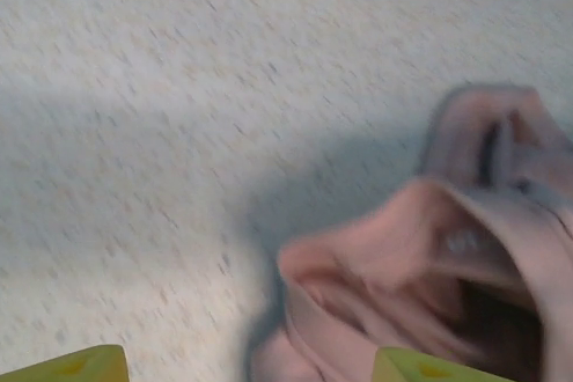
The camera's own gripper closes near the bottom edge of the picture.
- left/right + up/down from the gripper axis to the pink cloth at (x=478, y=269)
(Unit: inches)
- right by 3.8 inches and down by 1.5 inches
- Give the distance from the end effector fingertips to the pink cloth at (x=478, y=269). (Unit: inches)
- 5.5 inches
